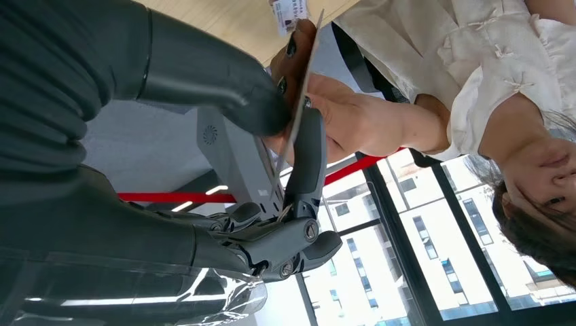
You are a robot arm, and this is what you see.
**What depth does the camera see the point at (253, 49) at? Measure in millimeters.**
I'd estimate 566 mm.

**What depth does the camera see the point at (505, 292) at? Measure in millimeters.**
I'd estimate 2740 mm.

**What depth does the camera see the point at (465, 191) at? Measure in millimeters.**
I'd estimate 3089 mm.

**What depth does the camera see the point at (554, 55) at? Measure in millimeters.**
I'd estimate 568 mm.

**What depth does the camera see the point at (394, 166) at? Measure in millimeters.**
I'd estimate 3569 mm.

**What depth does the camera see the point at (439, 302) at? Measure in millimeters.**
I'd estimate 3012 mm.

